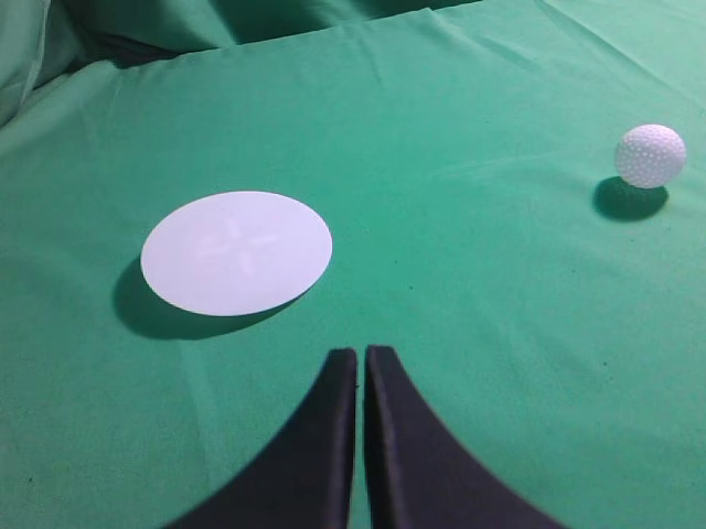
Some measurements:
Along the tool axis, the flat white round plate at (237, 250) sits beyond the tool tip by 9 inches.
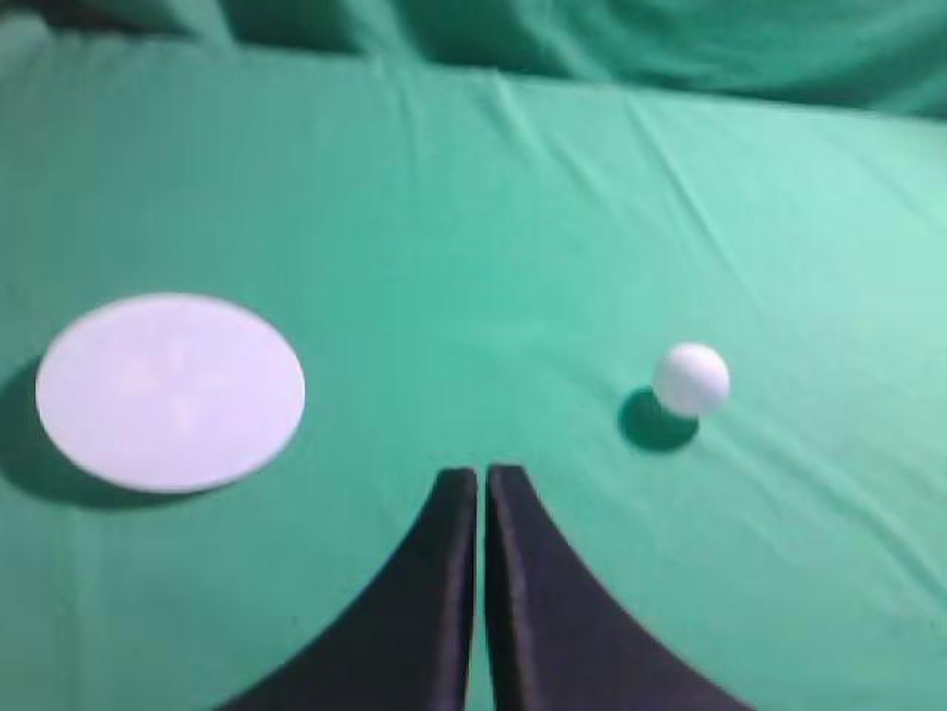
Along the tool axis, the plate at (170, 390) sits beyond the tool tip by 8 inches.
